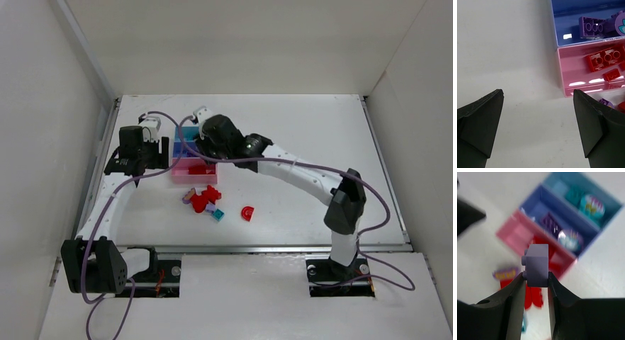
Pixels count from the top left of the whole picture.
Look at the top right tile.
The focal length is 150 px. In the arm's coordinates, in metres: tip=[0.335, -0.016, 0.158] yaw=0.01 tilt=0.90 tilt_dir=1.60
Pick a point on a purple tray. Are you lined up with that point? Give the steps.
Purple tray: pixel (568, 14)
Spot straight below the gripper: (541, 84)
Gap right in the picture ≈ 0.050 m
Gap up in the picture ≈ 0.130 m
Picture right, in the arm's axes = (cos(yaw), sin(yaw)) = (cos(0.01), sin(0.01)) = (1.000, 0.010)
Picture up, in the arm's axes = (-sin(yaw), cos(yaw)) = (-0.010, 1.000)
Move = gap right · picture right + gap up · picture up = 0.050 · (1.000, 0.010) + 0.130 · (-0.010, 1.000) = (0.049, 0.131) m
Target = tip + move = (0.335, -0.016) + (0.049, 0.131) = (0.384, 0.115) m
Length of the move = √(0.049² + 0.131²) = 0.140 m
Lined up (within 0.02 m)? 0.140 ≥ 0.02, so no
